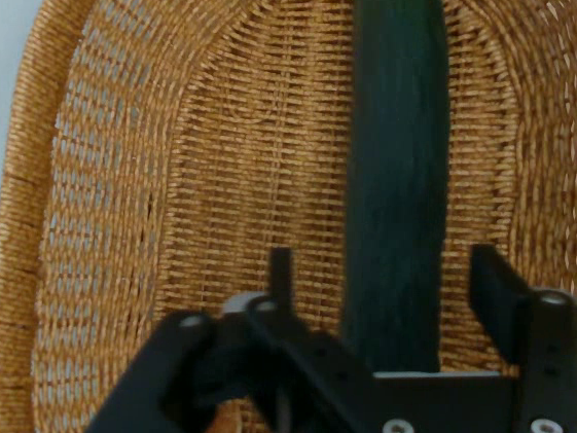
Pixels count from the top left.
The 3D distance between the point at (97, 106) and the point at (298, 197) comes to 4.4 inches.
From the point at (515, 223) to the point at (112, 158) it is 7.6 inches.
Of the point at (564, 122) and the point at (298, 197), the one nearer the lens is the point at (564, 122).
The distance separating the point at (464, 404) and the point at (145, 252) is roughly 9.0 inches.
Comparing how far the point at (464, 404) and the point at (112, 158) are from the camera, the farther is the point at (112, 158).
From the viewpoint of this photo, the point at (97, 106) is 12.2 inches away.
Looking through the camera, the point at (515, 223) is about 10.4 inches away.
